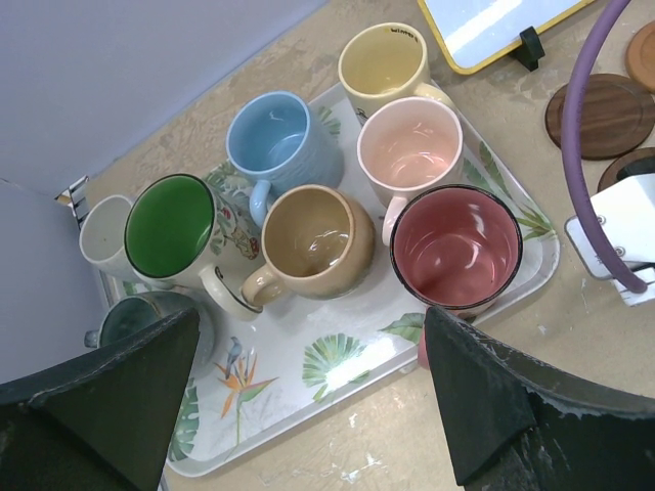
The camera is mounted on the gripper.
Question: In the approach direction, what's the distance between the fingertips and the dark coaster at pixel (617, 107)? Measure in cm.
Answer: 26.3 centimetres

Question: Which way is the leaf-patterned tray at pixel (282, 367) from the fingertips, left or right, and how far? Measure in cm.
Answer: left 4.2 centimetres

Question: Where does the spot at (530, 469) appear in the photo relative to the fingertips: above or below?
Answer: below

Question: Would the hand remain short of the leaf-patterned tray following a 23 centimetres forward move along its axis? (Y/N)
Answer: N

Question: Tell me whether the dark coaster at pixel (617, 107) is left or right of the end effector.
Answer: right

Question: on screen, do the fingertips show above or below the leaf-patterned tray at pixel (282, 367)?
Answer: above

